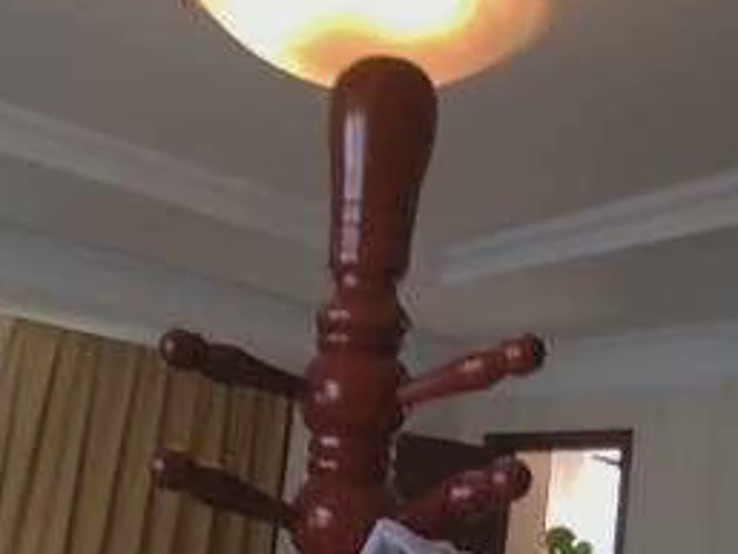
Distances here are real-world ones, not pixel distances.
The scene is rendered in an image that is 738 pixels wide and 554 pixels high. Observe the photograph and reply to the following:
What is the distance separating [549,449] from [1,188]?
270.0 cm

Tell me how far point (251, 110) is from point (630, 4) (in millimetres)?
1169

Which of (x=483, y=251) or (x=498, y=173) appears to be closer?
(x=498, y=173)

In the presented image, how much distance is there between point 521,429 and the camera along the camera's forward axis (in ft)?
17.455

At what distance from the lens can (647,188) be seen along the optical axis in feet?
11.203

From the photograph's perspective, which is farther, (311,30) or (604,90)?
(604,90)

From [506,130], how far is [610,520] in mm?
2357

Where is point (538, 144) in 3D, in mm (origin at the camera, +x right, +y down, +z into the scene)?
(474, -367, 3174)

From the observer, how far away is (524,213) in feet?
12.437

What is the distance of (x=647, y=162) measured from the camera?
3.207 meters

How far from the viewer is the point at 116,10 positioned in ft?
8.686

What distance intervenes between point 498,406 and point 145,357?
1712mm

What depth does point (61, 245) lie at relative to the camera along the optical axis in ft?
14.123

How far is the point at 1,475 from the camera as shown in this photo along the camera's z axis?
4773 millimetres

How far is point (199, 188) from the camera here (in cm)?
366.0

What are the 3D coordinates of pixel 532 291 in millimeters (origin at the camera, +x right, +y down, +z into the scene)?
(625, 58, 4309)
